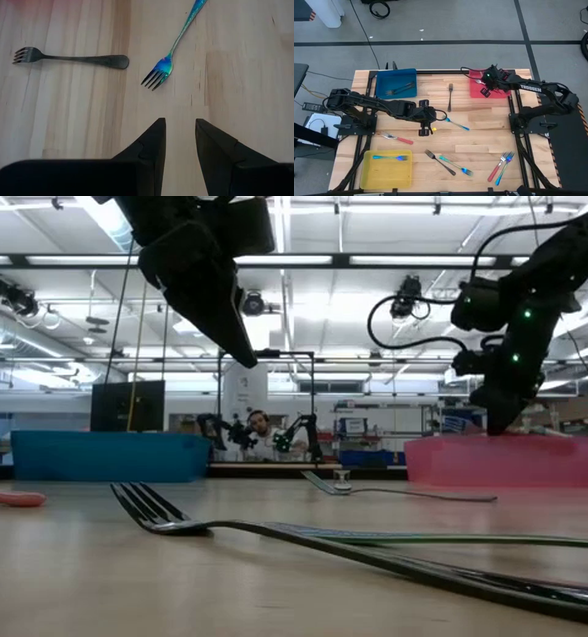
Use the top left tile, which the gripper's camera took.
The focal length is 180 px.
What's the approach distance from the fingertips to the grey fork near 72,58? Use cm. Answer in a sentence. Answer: Ignoring sideways offset, the grey fork near 72,58 is ahead of the fingertips along the gripper's axis by 18 cm.
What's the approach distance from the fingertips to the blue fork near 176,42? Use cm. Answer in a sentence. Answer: Ignoring sideways offset, the blue fork near 176,42 is ahead of the fingertips along the gripper's axis by 17 cm.
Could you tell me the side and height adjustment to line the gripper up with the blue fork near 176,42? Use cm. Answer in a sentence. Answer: To line the gripper up with the blue fork near 176,42, it should move 0 cm to the left and 4 cm up.
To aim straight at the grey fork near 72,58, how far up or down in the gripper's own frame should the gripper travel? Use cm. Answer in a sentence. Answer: The up/down move of the end effector in its own frame that lines it up with the grey fork near 72,58 is 2 cm up.
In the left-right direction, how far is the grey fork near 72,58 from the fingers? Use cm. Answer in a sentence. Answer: The horizontal offset in the image from the tool tip to the grey fork near 72,58 is 16 cm to the left.
